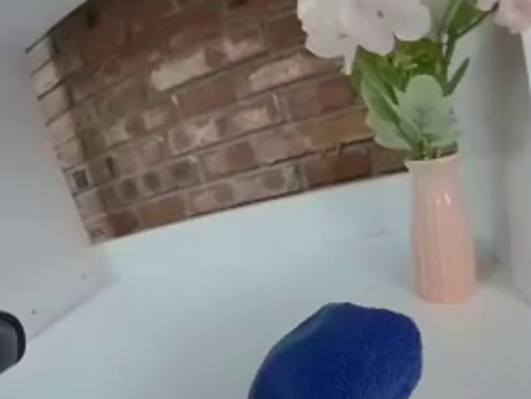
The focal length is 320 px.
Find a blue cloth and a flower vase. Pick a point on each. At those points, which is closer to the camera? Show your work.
Blue cloth: at (352, 357), depth: about 11.2 cm
Flower vase: at (442, 239), depth: about 25.6 cm
Compare the depths: 11.2 < 25.6
Closer: blue cloth
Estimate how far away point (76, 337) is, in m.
0.401
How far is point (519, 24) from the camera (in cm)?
12.7
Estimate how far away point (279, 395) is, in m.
0.105
